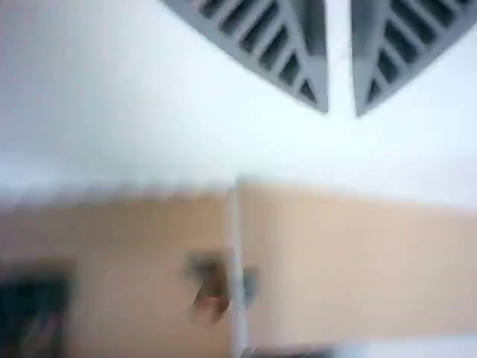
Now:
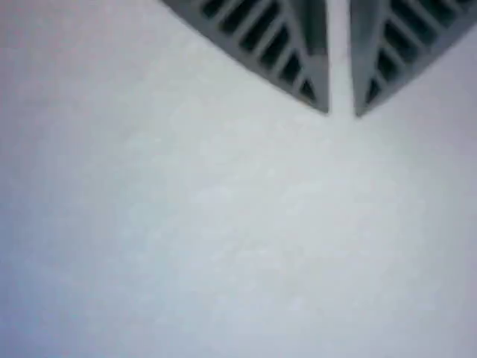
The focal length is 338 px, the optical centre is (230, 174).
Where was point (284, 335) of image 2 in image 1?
out of view
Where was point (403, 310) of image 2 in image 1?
out of view
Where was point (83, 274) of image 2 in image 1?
out of view
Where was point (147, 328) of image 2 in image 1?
out of view
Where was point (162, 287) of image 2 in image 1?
out of view
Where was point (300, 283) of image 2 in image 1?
out of view
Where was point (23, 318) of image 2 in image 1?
out of view
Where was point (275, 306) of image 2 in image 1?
out of view
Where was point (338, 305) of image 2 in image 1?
out of view
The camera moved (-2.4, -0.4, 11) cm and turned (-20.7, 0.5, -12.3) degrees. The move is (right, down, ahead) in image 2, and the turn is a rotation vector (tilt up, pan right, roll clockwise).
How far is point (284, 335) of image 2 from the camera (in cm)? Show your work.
Same point in image 1: out of view, so can't triangulate
Depth by eye ~ 15.4 cm
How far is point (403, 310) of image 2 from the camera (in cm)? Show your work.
Same point in image 1: out of view, so can't triangulate
Depth by eye ~ 16.2 cm
